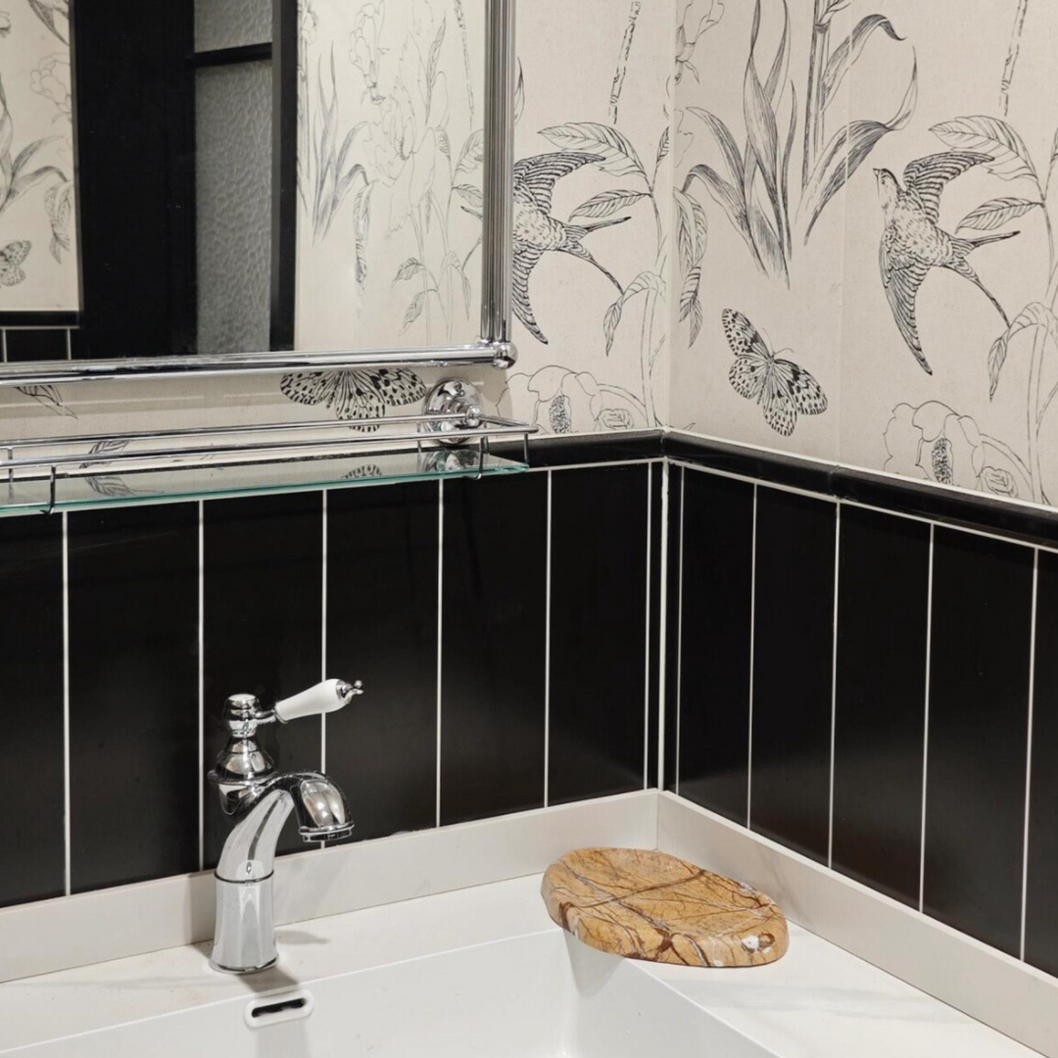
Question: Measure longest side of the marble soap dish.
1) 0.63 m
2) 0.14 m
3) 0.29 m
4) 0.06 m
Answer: 2) 0.14 m

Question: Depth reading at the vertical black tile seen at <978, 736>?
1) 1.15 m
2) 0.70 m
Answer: 1) 1.15 m

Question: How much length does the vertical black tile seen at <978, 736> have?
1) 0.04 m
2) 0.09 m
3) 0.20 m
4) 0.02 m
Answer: 3) 0.20 m

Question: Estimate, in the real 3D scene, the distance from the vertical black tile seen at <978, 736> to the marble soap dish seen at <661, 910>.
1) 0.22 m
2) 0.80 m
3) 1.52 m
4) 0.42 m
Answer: 1) 0.22 m

